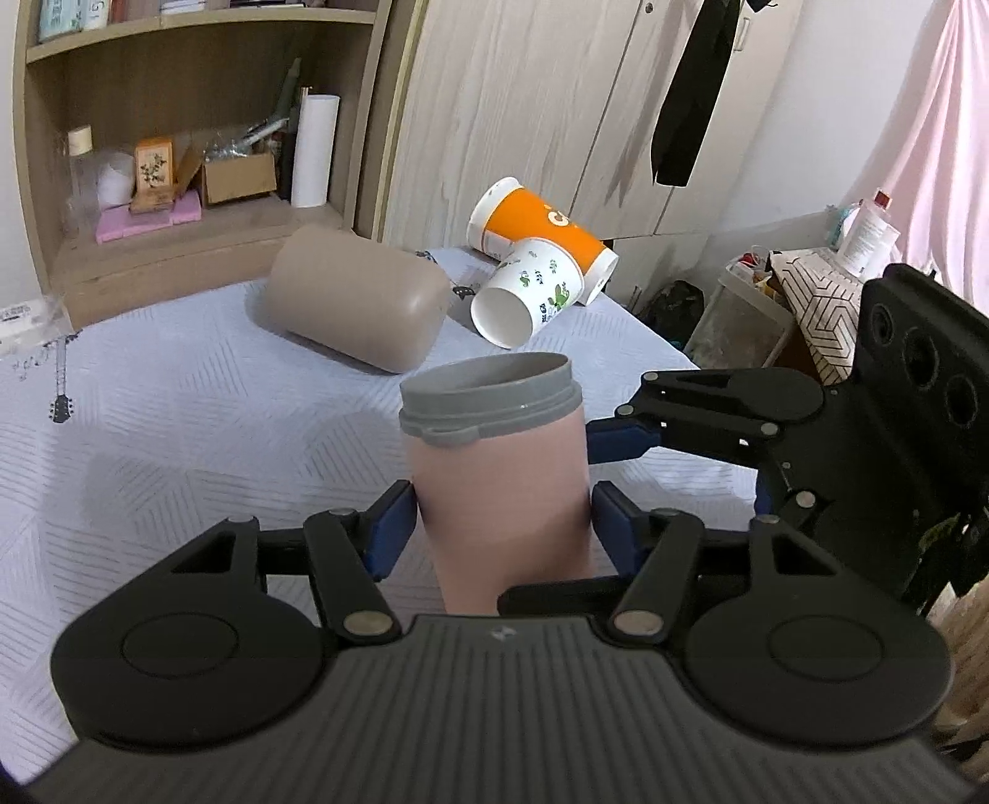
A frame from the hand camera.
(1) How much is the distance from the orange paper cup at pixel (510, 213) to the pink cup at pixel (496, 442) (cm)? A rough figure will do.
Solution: 34 centimeters
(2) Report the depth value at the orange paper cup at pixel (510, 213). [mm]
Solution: 417 millimeters
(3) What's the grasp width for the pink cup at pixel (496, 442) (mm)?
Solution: 52 millimeters
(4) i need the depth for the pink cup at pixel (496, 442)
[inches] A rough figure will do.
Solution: 5 inches
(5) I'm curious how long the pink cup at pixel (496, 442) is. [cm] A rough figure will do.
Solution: 8 centimeters
